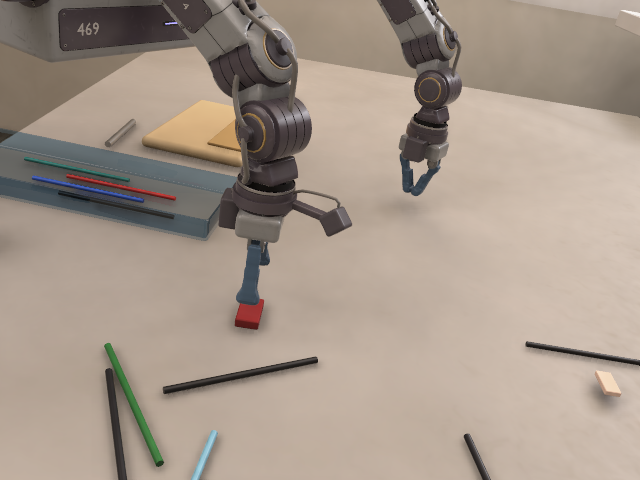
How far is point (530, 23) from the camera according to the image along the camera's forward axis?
100.14 inches

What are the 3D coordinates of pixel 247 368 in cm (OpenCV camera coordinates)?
(-7.8, 13.8, 66.0)

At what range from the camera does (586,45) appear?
8.430 feet

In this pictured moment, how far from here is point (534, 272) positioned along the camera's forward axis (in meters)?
0.95

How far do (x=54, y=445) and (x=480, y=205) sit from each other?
855 millimetres

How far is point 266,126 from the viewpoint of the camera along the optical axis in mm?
592

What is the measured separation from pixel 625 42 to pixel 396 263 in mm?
2184

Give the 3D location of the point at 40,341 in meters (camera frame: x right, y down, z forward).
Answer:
(-0.294, 0.107, 0.647)

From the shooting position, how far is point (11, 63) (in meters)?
2.76

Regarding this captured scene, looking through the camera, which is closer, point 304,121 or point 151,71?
point 304,121

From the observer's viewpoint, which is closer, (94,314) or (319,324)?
(94,314)

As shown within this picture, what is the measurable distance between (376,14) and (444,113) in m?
1.72

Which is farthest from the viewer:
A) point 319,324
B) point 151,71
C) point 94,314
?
point 151,71

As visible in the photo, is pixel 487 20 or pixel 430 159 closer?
pixel 430 159

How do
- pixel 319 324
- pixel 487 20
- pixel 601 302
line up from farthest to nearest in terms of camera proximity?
pixel 487 20, pixel 601 302, pixel 319 324

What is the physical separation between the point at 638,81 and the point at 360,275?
230.6 cm

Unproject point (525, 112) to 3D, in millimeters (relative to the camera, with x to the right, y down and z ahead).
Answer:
(618, -383, 1847)

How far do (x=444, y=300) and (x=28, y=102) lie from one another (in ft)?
8.58

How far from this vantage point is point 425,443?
60.4 cm

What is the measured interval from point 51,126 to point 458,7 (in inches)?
74.41

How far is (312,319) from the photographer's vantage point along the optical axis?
756 millimetres

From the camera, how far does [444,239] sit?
39.65 inches

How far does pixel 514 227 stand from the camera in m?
1.09
